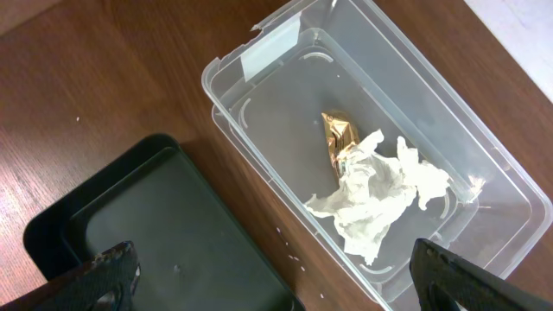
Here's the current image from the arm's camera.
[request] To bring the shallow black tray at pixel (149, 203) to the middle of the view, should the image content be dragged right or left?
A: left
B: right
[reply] B: right
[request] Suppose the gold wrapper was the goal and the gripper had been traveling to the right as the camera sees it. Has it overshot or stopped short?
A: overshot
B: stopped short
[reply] B: stopped short
